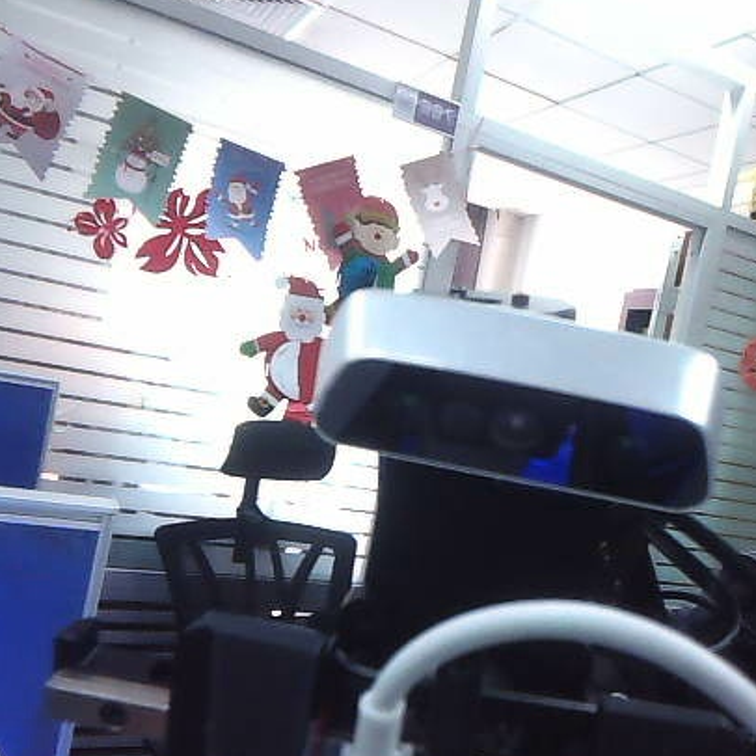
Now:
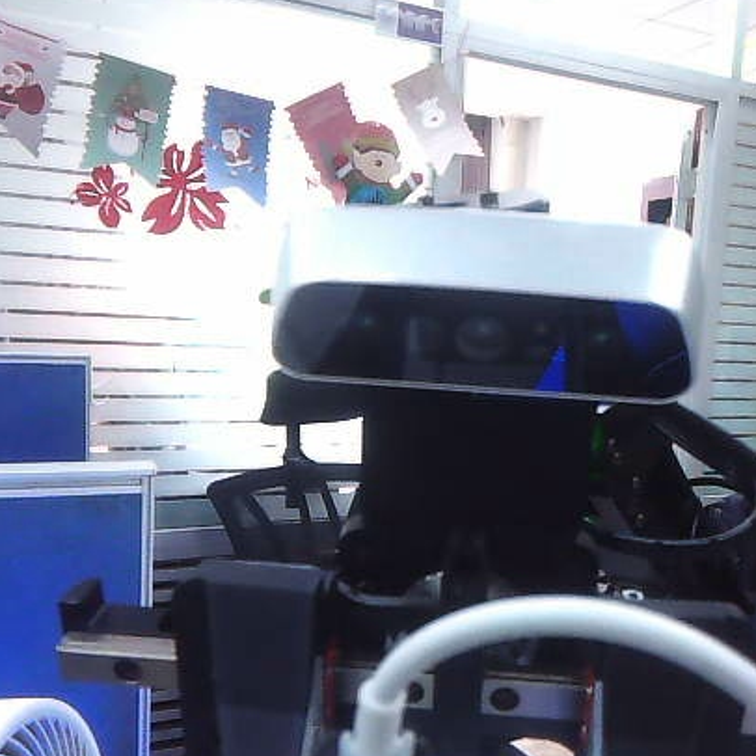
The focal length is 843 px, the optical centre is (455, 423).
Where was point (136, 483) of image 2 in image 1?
[96, 520]
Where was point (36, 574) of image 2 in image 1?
out of view
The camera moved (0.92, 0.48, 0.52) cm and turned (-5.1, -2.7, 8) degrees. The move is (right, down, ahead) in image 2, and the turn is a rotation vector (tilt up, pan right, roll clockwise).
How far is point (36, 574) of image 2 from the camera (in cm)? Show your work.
Match in image 1: out of view, so can't triangulate
Estimated depth ≈ 66.1 cm
